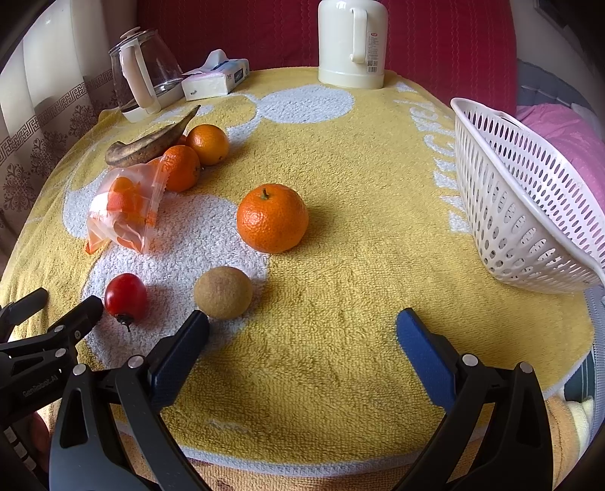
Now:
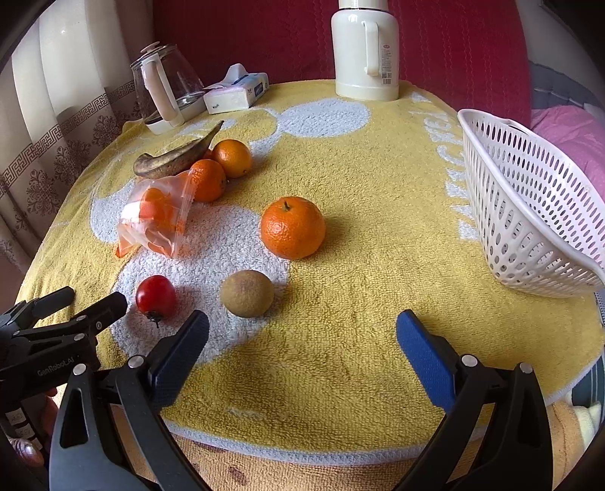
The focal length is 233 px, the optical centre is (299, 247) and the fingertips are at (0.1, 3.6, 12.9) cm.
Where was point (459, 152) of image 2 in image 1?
[447, 142]
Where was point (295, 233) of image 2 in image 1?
[275, 224]
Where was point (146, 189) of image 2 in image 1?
[115, 179]
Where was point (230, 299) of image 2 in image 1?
[204, 300]
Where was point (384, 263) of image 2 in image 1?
[372, 256]
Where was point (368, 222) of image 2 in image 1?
[354, 212]
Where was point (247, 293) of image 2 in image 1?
[222, 293]
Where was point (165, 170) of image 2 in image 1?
[136, 157]
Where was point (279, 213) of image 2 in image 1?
[257, 202]
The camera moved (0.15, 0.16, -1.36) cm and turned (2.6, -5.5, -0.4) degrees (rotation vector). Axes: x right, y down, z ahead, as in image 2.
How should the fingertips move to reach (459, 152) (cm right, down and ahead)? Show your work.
Same point in image 1: (447, 142)
Lens distortion: too large to triangulate
Depth: about 21.2 cm
Right of the camera: about 19.1 cm
Down from the camera: about -11.4 cm
From the fingertips = (right, down, depth) - fingertips = (19.1, -11.4, 21.2) - (0.1, 3.6, 12.9) = (19.0, -15.0, 8.3) cm
Between the fingers? no
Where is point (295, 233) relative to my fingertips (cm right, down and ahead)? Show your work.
Same point in image 1: (275, 224)
Lens distortion: small
Without the rotation = (275, 224) rotated by (-2.6, 5.5, 0.4) degrees = (298, 235)
Shift in x = 298 - 295 = 3 px, too small to triangulate
Depth: about 13.0 cm
Right of the camera = (x - centre x) * depth / focal length = (295 - 299) * 13.0 / 233 = -0.2 cm
Down from the camera = (y - centre y) * depth / focal length = (233 - 247) * 13.0 / 233 = -0.8 cm
From the fingertips = (right, down, depth) - fingertips = (-0.2, -0.8, 13.0) - (0.1, 3.6, 12.9) = (-0.3, -4.4, 0.1) cm
Between the fingers? no
